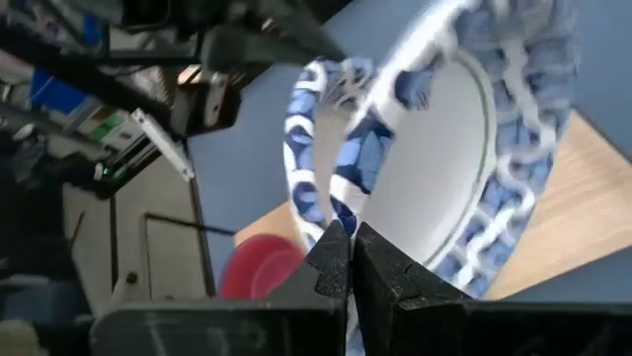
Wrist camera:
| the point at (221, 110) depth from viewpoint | 25.7 centimetres |
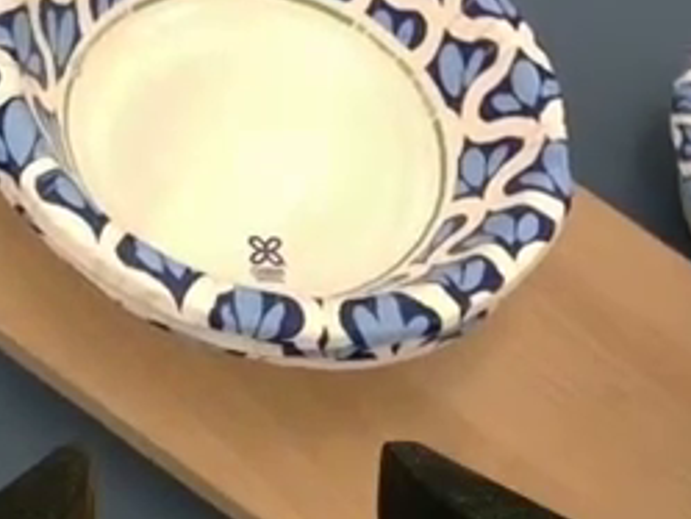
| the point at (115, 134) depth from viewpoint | 30.3 centimetres |
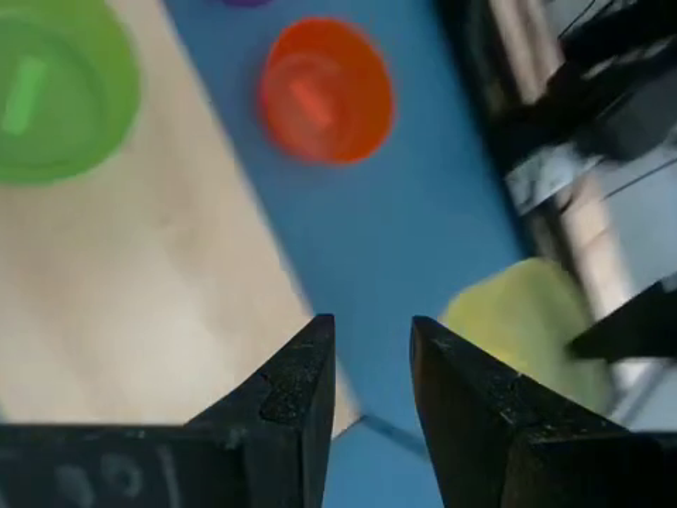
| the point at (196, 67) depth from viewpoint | 35.1 centimetres |
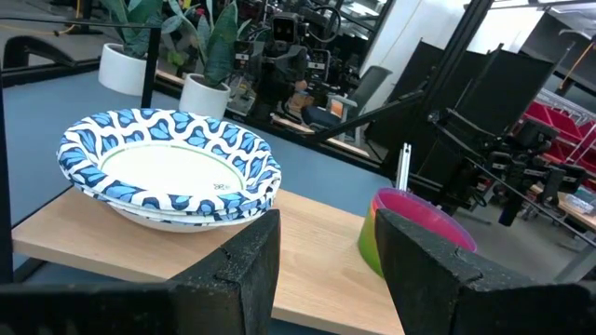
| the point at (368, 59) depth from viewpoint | 408.2 centimetres |
